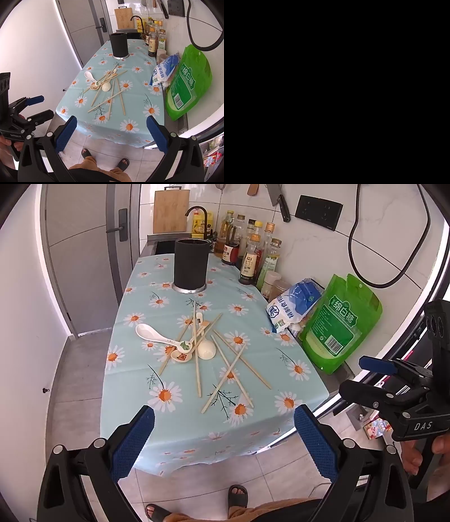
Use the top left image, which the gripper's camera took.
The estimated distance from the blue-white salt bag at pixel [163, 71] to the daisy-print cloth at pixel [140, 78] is 12 cm.
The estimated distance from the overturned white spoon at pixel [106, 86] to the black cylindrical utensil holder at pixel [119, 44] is 28 cm.
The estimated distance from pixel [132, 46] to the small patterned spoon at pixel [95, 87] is 52 cm.
